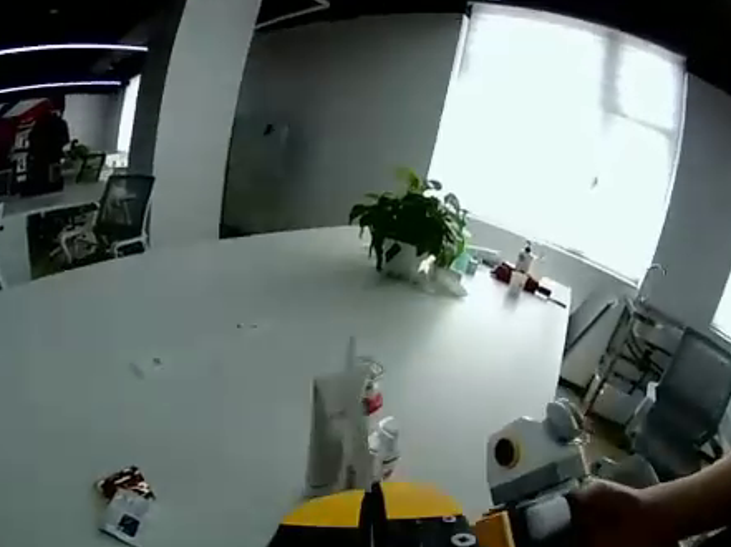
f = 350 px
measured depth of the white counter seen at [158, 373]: 0.48 metres
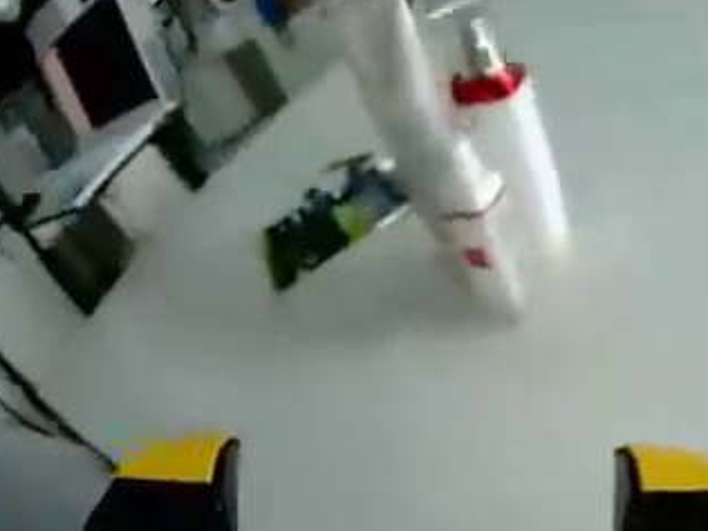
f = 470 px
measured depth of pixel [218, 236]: 0.56 metres
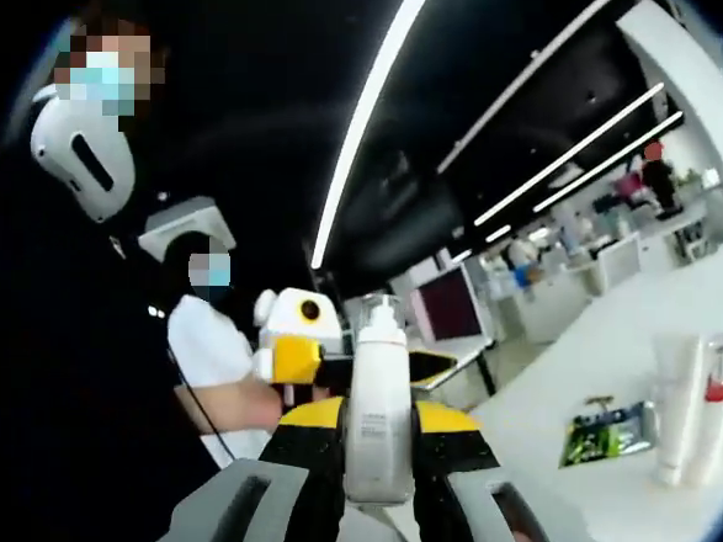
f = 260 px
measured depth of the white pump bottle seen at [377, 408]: 0.09 metres
